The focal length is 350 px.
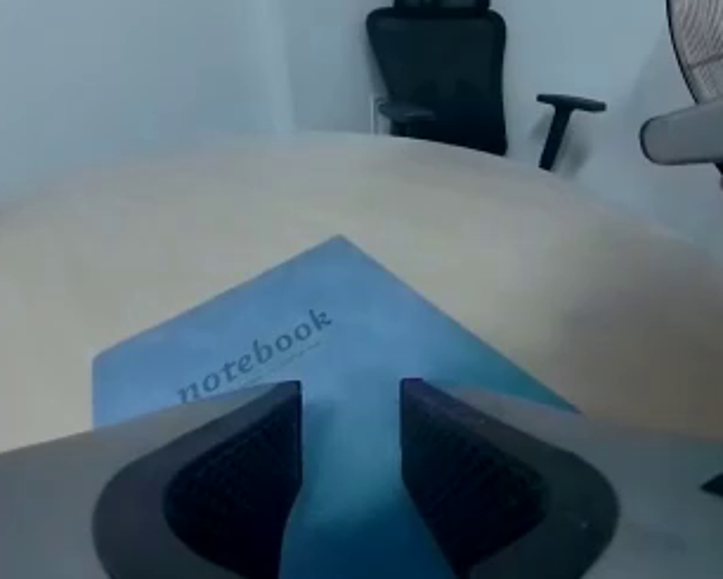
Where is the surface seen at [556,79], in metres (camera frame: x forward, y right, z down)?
(1.009, 0.692, -0.696)

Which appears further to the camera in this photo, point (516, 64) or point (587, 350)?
point (516, 64)

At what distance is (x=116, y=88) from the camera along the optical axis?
0.766 metres

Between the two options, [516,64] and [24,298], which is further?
[516,64]

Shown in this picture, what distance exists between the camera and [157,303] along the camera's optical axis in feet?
0.685

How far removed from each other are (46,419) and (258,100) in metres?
1.153

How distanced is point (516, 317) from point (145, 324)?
0.207 metres

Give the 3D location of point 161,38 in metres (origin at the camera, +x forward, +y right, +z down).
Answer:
(0.764, -0.576, -0.687)

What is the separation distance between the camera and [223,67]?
2.997 feet

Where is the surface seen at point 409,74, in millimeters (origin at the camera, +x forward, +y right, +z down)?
(1052, 171, -716)

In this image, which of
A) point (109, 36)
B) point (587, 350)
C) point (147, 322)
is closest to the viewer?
point (587, 350)

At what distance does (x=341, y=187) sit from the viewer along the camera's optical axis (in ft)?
1.139

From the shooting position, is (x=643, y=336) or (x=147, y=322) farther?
(x=147, y=322)

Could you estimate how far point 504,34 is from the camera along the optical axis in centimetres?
103.8

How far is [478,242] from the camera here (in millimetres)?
249

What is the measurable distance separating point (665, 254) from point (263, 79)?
3.842 feet

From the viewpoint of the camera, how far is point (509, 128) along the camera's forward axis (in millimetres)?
1235

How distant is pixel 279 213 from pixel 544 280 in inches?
8.56

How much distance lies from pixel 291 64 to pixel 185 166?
73.1 cm

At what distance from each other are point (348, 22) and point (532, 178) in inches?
39.82

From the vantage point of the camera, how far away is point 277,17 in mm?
864

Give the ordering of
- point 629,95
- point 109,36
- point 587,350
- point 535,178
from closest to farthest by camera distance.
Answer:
point 587,350 → point 535,178 → point 109,36 → point 629,95

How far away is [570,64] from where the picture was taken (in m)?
0.947
